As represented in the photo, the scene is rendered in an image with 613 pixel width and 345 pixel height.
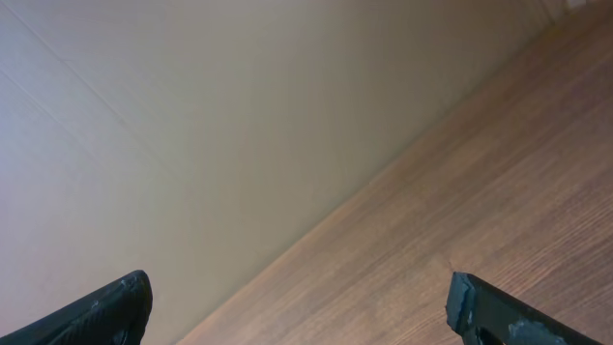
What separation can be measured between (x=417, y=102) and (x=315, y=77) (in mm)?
204

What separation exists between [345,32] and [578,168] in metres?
0.409

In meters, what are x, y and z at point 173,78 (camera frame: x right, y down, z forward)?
(-0.242, -0.171, 0.568)

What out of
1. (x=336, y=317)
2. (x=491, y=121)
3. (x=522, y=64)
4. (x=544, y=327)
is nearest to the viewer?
(x=544, y=327)

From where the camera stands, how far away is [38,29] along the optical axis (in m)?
0.526

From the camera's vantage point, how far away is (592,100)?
36.2 cm

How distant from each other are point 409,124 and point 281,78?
0.264m

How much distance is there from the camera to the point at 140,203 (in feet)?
2.067

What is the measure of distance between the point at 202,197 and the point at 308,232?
0.228 meters

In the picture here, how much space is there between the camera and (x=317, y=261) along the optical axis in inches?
21.22

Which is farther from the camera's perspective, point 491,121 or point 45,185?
point 45,185

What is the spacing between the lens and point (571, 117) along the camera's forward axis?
0.365 m

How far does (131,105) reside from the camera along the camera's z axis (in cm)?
57.6

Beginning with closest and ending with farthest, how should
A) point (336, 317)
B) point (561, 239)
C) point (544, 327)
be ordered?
point (544, 327) → point (561, 239) → point (336, 317)

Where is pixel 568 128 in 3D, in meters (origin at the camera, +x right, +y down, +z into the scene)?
(0.300, -0.051, 0.358)

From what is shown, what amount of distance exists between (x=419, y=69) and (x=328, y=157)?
0.239 metres

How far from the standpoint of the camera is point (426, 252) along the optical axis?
372 mm

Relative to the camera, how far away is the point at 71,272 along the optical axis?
0.662 meters

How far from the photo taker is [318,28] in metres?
0.561

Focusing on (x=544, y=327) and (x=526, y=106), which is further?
(x=526, y=106)

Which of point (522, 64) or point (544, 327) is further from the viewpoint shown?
point (522, 64)

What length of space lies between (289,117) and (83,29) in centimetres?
38.5

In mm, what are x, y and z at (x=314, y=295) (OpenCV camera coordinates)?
(12, 184, 470)
